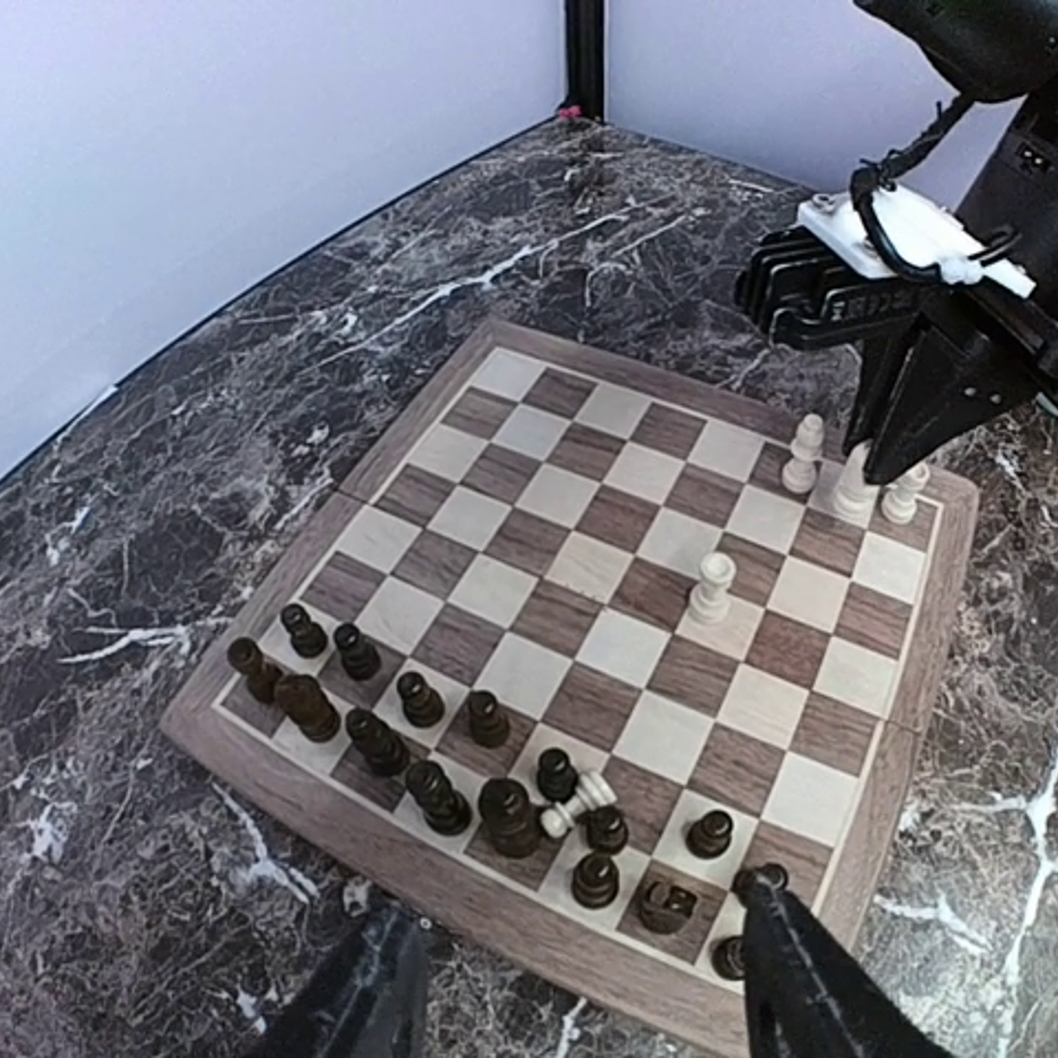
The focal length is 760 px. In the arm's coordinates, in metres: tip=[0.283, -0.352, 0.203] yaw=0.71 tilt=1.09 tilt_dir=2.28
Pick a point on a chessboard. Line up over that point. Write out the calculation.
Chessboard: at (514, 541)
Spot straight below the gripper: (588, 1000)
Gap right in the picture: about -0.029 m
Gap up in the picture: about 0.192 m
Picture right, in the arm's axes = (cos(yaw), sin(yaw)) = (cos(0.71), sin(0.71)) = (0.758, 0.652)
Picture up, in the arm's axes = (-sin(yaw), cos(yaw)) = (-0.652, 0.758)
Move = gap right * picture right + gap up * picture up = -0.029 * (0.758, 0.652) + 0.192 * (-0.652, 0.758) = (-0.147, 0.127) m
Goal = tip + move = (0.283, -0.352) + (-0.147, 0.127) = (0.136, -0.225) m
Length of the move = sqrt((-0.147)^2 + 0.127^2) = 0.194 m
Lined up before moving (within 0.02 m)? 0.194 >= 0.02, so no
